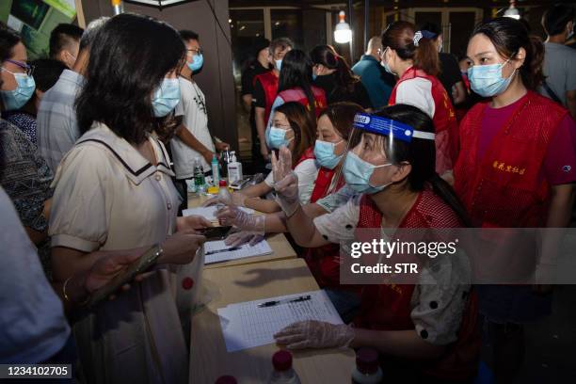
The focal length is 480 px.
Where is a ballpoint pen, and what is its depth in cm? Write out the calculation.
Location: (284, 301)
Endpoints: (258, 306), (311, 296)
Apparent size = √((311 − 258)² + (306 − 296)²) = 54 px
Actual size ≈ 14.4 cm
Distance from the camera = focal length × actual size / apparent size = 480 × 14.4 / 54 = 128.0 cm
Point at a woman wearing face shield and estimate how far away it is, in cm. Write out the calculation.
Location: (392, 206)
Endpoints: (365, 114), (414, 379)
Apparent size = √((414 − 365)² + (379 − 114)²) = 269 px
Actual size ≈ 69.9 cm
Distance from the camera = focal length × actual size / apparent size = 480 × 69.9 / 269 = 124.7 cm
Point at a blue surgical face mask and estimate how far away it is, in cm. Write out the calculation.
Location: (360, 174)
Endpoints: (346, 160), (379, 191)
Apparent size = √((379 − 346)² + (191 − 160)²) = 45 px
Actual size ≈ 12.5 cm
Distance from the camera = focal length × actual size / apparent size = 480 × 12.5 / 45 = 133.3 cm
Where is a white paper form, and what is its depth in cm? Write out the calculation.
Location: (271, 318)
Endpoints: (222, 330), (331, 304)
Apparent size = √((331 − 222)² + (330 − 304)²) = 112 px
Actual size ≈ 28.9 cm
Distance from the camera = focal length × actual size / apparent size = 480 × 28.9 / 112 = 123.9 cm
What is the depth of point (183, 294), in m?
1.287
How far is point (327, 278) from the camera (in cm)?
168.1
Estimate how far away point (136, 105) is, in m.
1.132
